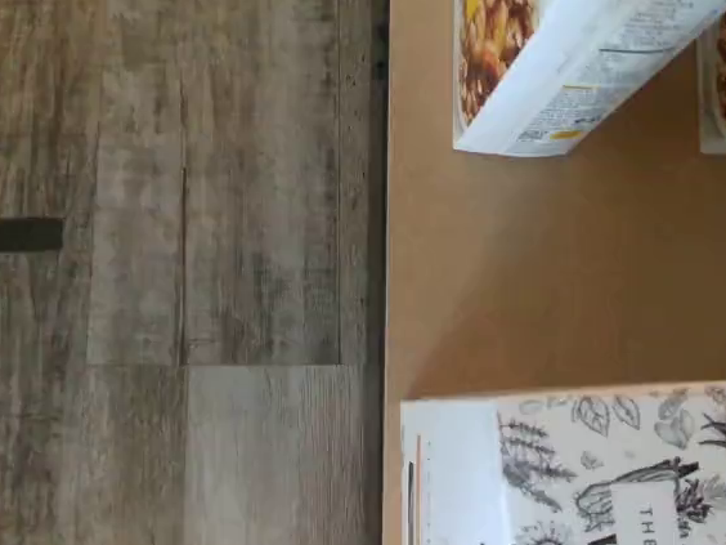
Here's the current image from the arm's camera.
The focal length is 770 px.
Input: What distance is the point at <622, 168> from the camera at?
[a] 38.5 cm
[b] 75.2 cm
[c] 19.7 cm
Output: a
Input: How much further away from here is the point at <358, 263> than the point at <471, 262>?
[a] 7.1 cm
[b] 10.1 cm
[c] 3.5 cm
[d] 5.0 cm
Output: a
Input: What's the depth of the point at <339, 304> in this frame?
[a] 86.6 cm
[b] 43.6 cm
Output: b
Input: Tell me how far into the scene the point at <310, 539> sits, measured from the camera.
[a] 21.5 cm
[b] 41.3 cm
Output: b
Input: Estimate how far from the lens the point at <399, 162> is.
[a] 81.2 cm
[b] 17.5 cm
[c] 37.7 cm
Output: c
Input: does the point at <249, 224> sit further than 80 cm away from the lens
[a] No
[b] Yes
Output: a
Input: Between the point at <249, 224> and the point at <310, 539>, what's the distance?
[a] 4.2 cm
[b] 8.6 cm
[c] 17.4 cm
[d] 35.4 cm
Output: c
